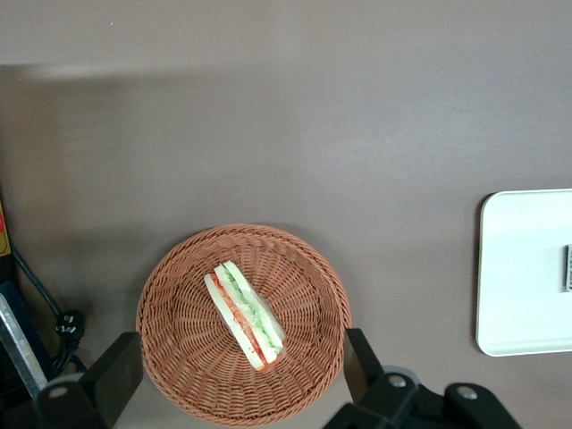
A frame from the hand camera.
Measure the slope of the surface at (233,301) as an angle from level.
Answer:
41 degrees.
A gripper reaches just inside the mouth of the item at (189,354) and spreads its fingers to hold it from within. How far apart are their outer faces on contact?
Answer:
27.1 cm.
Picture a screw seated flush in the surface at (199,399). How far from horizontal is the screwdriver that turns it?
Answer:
30 degrees.
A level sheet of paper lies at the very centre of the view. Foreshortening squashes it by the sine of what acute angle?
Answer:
83 degrees.
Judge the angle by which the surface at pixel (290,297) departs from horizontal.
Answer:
5 degrees.
